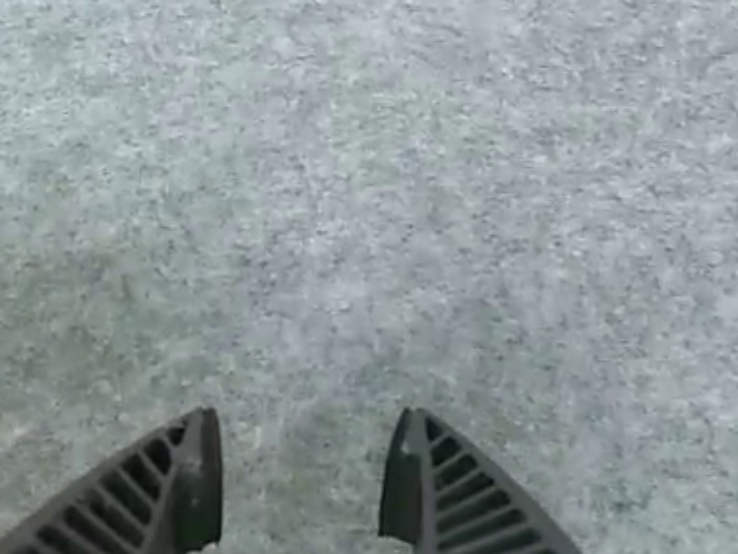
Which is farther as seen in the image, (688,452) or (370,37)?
(370,37)

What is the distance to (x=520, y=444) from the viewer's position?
218mm

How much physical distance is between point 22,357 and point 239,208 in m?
0.072

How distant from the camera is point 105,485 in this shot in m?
0.116

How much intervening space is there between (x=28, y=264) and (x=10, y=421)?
0.150ft

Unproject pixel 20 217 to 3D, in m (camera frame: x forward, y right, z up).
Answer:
(0.239, -0.098, 0.017)

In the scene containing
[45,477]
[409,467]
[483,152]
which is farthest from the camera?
[483,152]

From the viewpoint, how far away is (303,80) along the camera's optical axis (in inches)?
10.72

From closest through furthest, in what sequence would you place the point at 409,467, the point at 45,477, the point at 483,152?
the point at 409,467, the point at 45,477, the point at 483,152

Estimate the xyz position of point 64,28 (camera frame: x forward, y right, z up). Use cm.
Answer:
(27.7, -9.8, 8.1)

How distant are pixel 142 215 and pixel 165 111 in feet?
0.127

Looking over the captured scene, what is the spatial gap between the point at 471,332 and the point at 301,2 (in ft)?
0.421

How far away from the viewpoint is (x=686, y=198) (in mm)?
257

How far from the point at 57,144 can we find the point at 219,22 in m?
0.068

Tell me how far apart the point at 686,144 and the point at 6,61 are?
8.13 inches

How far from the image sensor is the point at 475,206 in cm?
25.2

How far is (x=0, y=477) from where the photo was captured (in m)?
0.202

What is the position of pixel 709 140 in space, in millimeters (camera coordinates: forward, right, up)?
(268, 97, 39)

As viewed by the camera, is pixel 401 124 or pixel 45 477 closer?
pixel 45 477

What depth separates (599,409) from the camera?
0.224 m

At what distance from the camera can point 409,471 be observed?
126 millimetres

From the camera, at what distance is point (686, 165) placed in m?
0.263
